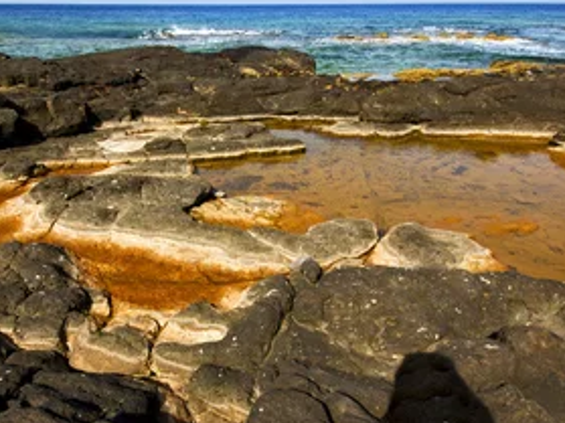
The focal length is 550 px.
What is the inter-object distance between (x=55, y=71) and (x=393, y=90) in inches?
715

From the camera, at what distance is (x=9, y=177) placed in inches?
577

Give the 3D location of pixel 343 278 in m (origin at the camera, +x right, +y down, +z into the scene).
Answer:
(0.86, 0.99, 8.09)

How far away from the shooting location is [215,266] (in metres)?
10.1

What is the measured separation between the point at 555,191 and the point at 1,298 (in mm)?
13555

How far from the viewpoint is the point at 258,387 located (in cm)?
631

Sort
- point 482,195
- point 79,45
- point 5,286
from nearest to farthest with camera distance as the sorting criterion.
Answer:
point 5,286
point 482,195
point 79,45

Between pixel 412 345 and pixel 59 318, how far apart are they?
4.93 m

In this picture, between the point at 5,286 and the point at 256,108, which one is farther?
the point at 256,108

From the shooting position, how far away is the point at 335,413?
18.7ft

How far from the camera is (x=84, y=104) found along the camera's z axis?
2088 centimetres

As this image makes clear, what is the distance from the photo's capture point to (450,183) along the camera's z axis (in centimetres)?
1560

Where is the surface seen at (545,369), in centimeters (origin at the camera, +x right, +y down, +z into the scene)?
(303, 185, 658)

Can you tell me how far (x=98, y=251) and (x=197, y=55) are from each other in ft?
93.2

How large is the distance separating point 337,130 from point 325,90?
4.30 m

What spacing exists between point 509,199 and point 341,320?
28.3ft

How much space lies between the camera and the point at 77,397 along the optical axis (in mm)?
5758

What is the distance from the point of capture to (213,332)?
760cm

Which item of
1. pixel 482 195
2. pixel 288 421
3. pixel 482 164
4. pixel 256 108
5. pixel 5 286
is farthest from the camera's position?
pixel 256 108

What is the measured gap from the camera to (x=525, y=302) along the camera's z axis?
25.4 ft

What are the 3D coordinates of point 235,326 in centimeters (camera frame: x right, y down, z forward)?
(-65, 157, 731)

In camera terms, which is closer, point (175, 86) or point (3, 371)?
point (3, 371)

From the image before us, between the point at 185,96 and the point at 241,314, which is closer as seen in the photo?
the point at 241,314
